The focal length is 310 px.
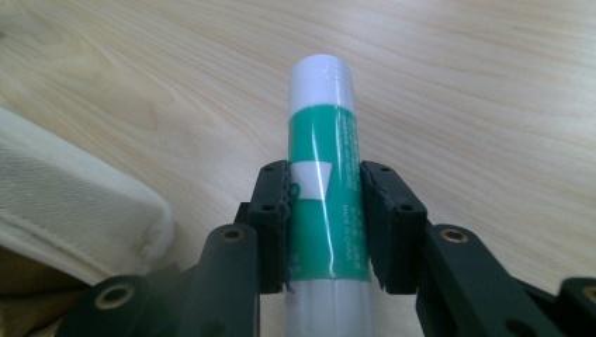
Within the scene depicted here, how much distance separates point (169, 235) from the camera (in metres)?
0.14

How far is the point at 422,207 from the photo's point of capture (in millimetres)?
74

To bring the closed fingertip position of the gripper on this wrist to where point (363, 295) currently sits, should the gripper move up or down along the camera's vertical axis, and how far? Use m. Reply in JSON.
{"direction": "down", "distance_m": 0.027}

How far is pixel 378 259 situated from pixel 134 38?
26.5cm

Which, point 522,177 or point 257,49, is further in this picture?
point 257,49

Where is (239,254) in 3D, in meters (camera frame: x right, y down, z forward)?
(-0.012, 0.018, 0.063)

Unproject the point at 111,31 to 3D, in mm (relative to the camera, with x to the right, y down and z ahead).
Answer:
(-161, -118, 262)

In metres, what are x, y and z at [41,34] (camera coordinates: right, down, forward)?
(-0.235, -0.123, 0.279)

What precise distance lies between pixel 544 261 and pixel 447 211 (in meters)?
0.04

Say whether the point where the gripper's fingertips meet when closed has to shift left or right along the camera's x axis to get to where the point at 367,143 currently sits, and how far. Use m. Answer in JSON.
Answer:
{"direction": "right", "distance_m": 0.028}

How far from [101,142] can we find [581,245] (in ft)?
0.82

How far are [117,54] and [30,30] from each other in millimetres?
123

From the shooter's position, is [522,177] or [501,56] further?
[501,56]

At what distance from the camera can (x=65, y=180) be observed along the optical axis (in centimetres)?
8.8

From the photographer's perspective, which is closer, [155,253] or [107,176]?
[107,176]

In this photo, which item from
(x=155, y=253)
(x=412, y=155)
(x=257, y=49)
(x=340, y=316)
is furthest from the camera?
(x=257, y=49)

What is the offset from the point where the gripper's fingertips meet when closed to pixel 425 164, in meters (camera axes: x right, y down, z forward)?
(0.054, -0.008, 0.037)

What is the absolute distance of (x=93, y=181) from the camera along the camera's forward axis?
9.7 cm

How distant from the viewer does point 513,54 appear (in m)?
0.18

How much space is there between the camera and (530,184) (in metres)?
0.14

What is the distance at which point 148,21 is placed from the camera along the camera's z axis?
0.863 ft

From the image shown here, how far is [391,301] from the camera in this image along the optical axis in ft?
0.39

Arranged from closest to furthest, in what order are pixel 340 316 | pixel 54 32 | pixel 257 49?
pixel 340 316 < pixel 257 49 < pixel 54 32

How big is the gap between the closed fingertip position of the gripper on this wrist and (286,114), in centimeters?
8.0

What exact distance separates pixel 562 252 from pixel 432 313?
3.60 inches

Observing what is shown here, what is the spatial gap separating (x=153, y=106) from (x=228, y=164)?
7.8cm

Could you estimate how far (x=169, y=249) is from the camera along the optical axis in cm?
14.3
